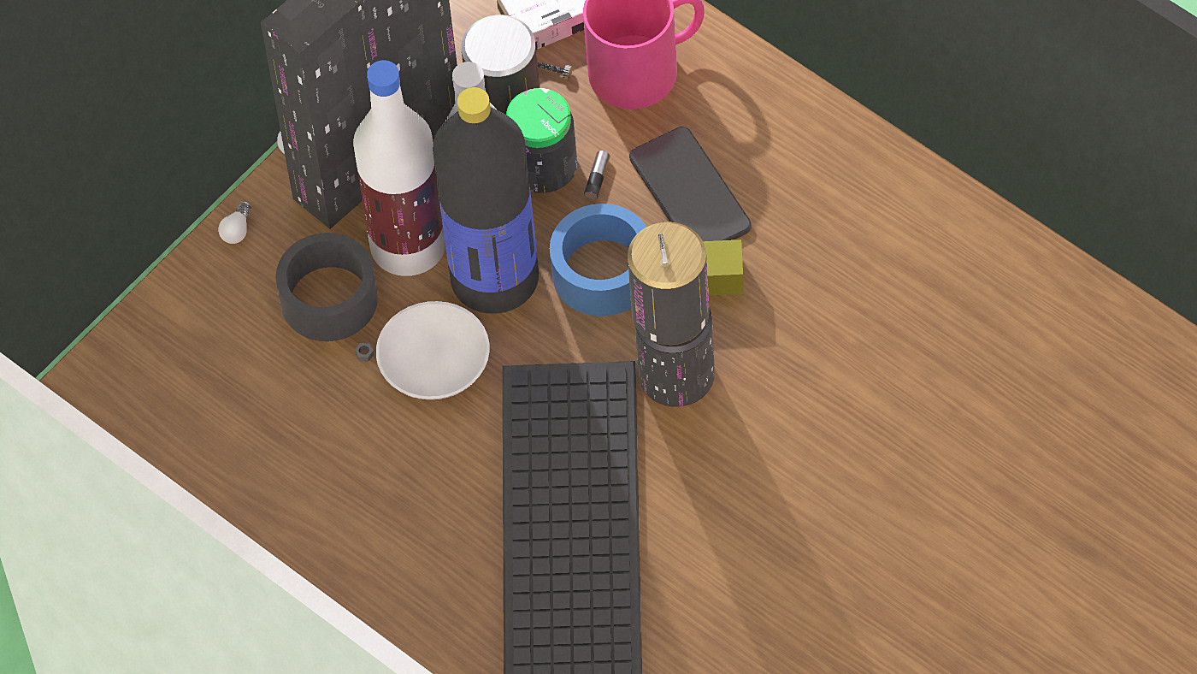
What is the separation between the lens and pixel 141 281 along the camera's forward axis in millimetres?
4938

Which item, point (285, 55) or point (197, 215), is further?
point (197, 215)

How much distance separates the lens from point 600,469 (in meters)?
4.79

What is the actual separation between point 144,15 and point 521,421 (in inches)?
30.70

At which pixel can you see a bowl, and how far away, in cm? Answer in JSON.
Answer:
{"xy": [433, 350], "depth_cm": 487.7}

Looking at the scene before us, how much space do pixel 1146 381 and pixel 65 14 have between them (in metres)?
1.21

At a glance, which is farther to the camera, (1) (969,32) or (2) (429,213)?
(1) (969,32)

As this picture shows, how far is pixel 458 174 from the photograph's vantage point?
469.9 centimetres

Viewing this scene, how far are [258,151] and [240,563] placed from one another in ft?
4.13

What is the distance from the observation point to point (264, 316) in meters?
4.91

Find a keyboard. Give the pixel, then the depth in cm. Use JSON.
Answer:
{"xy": [570, 519], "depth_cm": 476.0}

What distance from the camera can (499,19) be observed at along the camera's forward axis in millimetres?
4948

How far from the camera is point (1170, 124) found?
5.01 metres

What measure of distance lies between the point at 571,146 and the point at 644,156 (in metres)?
0.09

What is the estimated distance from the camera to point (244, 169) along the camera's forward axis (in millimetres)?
5716

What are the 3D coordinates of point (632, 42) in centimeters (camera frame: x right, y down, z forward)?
(3.4, -29.9, 505.4)

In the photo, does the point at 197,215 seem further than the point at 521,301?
Yes

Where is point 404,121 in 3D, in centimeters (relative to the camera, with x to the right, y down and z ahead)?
(-18.5, -20.5, 474.3)

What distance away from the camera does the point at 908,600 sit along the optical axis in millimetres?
4714
